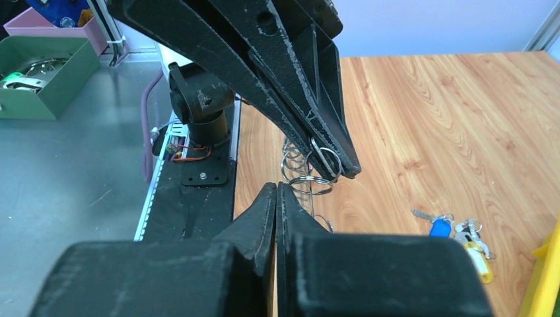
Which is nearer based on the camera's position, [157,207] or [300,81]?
[300,81]

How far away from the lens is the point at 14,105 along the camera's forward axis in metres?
0.500

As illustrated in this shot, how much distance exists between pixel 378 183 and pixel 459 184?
0.405 feet

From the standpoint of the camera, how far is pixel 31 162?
0.463m

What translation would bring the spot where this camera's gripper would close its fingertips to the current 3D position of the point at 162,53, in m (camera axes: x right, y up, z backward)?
(-0.145, 0.154, -0.223)

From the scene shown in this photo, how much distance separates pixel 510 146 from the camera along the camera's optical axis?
0.475m

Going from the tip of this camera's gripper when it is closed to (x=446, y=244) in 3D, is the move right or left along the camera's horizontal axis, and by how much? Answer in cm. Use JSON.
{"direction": "right", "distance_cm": 2.6}

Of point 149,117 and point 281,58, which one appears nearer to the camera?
point 281,58

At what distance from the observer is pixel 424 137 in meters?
0.490

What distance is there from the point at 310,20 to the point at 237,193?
0.317 m

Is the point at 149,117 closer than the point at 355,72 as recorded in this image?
Yes

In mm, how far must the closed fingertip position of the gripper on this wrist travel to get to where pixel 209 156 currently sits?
328

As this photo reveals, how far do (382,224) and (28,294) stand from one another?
1.476ft

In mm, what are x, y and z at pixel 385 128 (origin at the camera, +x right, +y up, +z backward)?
(195, 51, -506)

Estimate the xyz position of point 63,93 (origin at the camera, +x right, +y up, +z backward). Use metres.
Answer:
(-0.410, 0.122, -0.539)

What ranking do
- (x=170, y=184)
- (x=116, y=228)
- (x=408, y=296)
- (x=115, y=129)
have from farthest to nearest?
1. (x=115, y=129)
2. (x=170, y=184)
3. (x=116, y=228)
4. (x=408, y=296)

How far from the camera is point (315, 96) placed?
0.452 ft

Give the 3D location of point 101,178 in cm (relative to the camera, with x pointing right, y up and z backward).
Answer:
(-27.6, -3.4, -44.2)

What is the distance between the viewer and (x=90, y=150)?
1.571ft

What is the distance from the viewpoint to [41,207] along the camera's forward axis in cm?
41.0

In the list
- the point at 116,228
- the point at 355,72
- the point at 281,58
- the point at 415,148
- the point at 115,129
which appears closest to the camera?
the point at 281,58

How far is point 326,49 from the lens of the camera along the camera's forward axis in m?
0.164

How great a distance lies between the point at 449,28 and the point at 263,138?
1.731ft

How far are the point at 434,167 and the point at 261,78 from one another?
41.5 centimetres

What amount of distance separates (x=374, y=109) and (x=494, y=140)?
20.7 cm

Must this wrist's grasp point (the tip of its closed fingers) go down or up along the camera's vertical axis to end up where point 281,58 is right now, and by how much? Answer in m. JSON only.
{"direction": "up", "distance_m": 0.059}

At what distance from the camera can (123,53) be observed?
0.660 m
